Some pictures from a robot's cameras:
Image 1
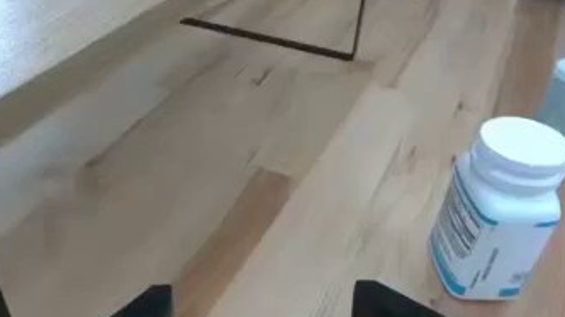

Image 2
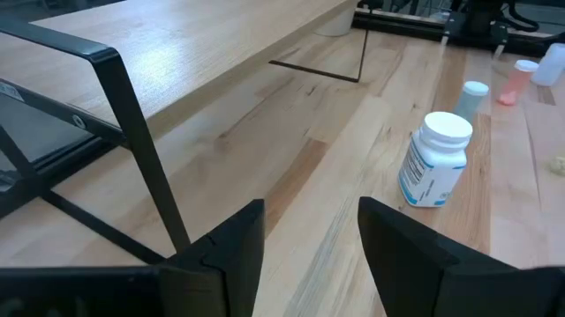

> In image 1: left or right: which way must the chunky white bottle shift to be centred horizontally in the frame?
left
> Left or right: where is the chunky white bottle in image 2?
right
